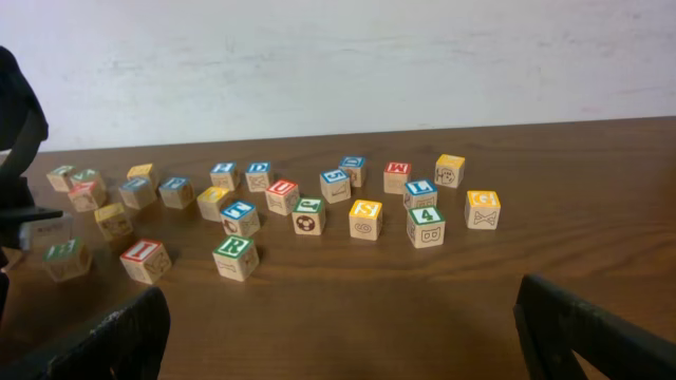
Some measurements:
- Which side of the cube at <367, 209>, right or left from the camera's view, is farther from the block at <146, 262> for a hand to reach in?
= right
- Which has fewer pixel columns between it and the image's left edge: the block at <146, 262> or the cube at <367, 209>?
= the block
